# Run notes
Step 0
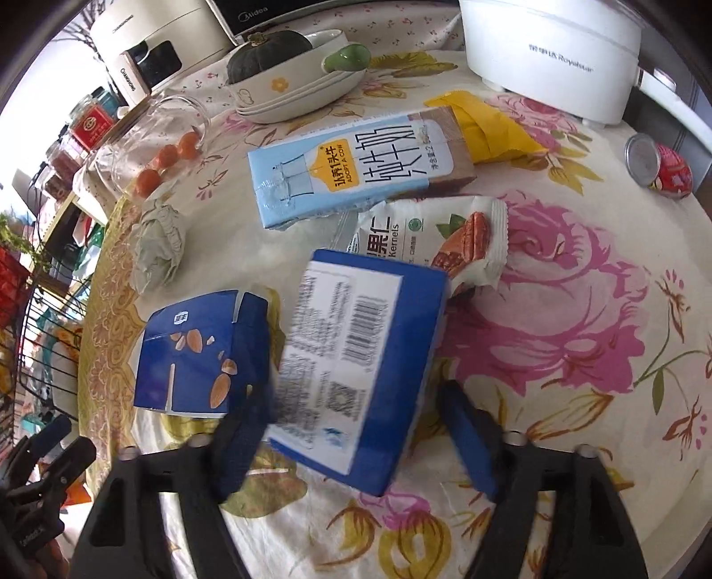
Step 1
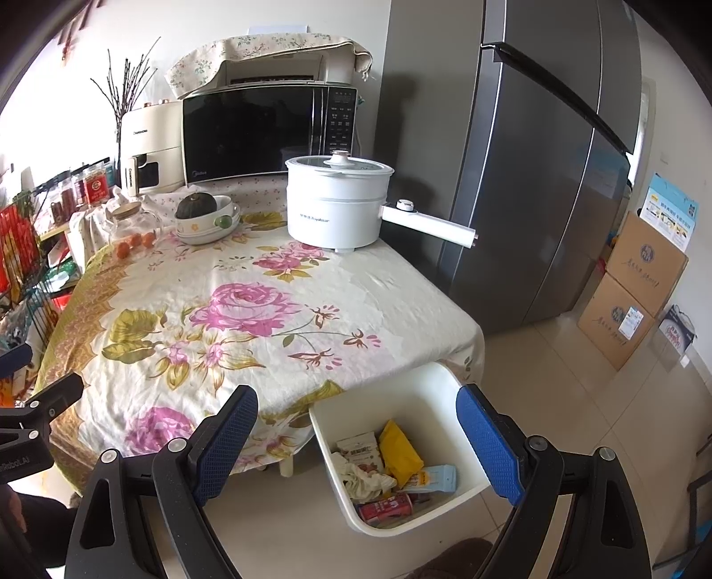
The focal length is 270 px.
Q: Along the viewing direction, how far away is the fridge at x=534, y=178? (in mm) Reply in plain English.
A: The camera sees the fridge at x=534, y=178 at a depth of 485 millimeters.
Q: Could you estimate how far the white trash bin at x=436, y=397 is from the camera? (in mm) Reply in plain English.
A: The distance from the camera to the white trash bin at x=436, y=397 comes out to 439 millimeters.
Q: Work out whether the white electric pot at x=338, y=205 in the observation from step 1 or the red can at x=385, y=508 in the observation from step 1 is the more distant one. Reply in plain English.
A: Of the white electric pot at x=338, y=205 in the observation from step 1 and the red can at x=385, y=508 in the observation from step 1, the camera is farther from the white electric pot.
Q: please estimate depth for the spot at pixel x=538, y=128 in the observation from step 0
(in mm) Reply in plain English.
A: From where the picture was taken, the spot at pixel x=538, y=128 in the observation from step 0 is about 168 millimeters away.
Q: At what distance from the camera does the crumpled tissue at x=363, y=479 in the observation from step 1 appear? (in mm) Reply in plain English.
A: From the lens, the crumpled tissue at x=363, y=479 in the observation from step 1 is about 412 millimeters away.
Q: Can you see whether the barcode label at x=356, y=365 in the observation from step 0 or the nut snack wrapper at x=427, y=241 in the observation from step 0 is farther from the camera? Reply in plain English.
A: Of the barcode label at x=356, y=365 in the observation from step 0 and the nut snack wrapper at x=427, y=241 in the observation from step 0, the more distant from the viewpoint is the nut snack wrapper.
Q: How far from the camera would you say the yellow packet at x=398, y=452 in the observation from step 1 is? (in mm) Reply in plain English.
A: Along the camera's viewing axis, the yellow packet at x=398, y=452 in the observation from step 1 is 444 millimeters out.
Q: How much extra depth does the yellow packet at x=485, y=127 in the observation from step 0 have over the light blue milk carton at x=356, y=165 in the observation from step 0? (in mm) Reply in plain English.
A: How much farther the yellow packet at x=485, y=127 in the observation from step 0 is than the light blue milk carton at x=356, y=165 in the observation from step 0 from the camera: 26 millimeters.
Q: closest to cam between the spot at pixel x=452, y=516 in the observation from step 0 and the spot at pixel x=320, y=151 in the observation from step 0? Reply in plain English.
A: Of the spot at pixel x=452, y=516 in the observation from step 0 and the spot at pixel x=320, y=151 in the observation from step 0, nearest the camera position is the spot at pixel x=452, y=516 in the observation from step 0.
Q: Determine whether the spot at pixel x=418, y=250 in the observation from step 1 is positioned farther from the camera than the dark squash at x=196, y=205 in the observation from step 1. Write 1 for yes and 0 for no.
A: 1
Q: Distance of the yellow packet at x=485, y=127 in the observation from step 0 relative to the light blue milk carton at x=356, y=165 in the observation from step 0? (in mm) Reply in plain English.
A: Measured in 3D, the distance from the light blue milk carton at x=356, y=165 in the observation from step 0 to the yellow packet at x=485, y=127 in the observation from step 0 is 114 millimeters.
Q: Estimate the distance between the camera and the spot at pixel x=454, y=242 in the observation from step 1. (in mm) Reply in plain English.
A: The depth of the spot at pixel x=454, y=242 in the observation from step 1 is 515 millimeters.
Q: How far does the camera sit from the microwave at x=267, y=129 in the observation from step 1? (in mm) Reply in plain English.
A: The microwave at x=267, y=129 in the observation from step 1 appears at a camera distance of 543 millimeters.
